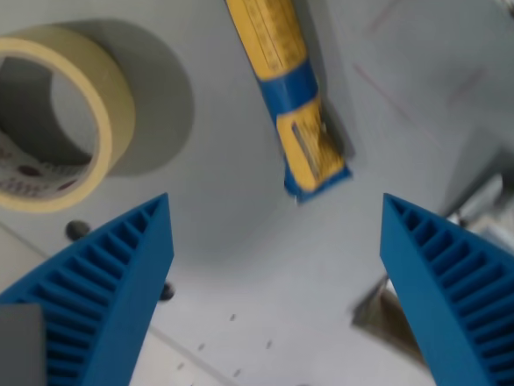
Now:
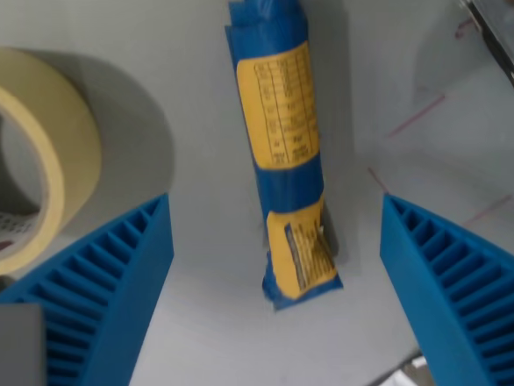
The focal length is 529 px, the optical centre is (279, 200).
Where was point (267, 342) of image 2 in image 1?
[301, 240]
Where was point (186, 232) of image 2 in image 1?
[214, 155]
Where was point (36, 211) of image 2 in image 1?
[89, 159]
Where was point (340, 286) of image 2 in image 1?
[350, 175]
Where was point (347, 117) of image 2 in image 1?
[328, 25]
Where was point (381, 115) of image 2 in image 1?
[355, 17]
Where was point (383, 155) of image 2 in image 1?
[365, 53]
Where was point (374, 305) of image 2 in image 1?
[385, 190]
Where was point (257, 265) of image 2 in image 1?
[279, 173]
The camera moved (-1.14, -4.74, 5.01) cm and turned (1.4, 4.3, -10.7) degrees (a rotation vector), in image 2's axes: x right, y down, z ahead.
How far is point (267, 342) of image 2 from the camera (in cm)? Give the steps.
Match in image 1: (301, 240)
Lens distortion: small
With the camera's turn undone = (301, 240) rotated by (-1.4, -4.3, 10.7) degrees = (252, 253)
Disparity in y = 253 - 342 = -89 px
Pixels from centre = 253 - 200 = 53 px
Depth = (focal length * move down - pixels from centre * move ahead) / disparity = (529 * (-4.74) - 53 * 5.01) / (-89) = (-2507.46 - 265.53) / (-89) = -2772.99 / (-89) = 31.2 cm
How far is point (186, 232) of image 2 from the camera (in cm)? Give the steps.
Match in image 1: (214, 155)
Lens distortion: small
With the camera's turn undone = (214, 155) rotated by (-1.4, -4.3, 10.7) degrees = (182, 152)
Disparity in y = 152 - 232 = -80 px
Pixels from centre = 152 - 200 = -48 px
Depth = (focal length * move down - pixels from centre * move ahead) / disparity = (529 * (-4.74) - (-48) * 5.01) / (-80) = (-2507.46 - (-240.48)) / (-80) = -2266.98 / (-80) = 28.3 cm
